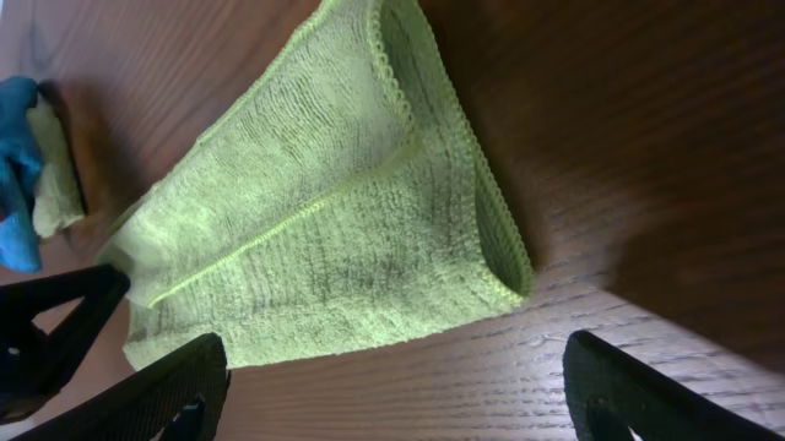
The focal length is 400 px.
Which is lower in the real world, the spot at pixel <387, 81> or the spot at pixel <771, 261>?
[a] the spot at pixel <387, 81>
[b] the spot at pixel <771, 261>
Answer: b
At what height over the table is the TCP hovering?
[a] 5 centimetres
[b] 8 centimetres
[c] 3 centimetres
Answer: a
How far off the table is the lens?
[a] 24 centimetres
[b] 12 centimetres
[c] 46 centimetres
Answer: b
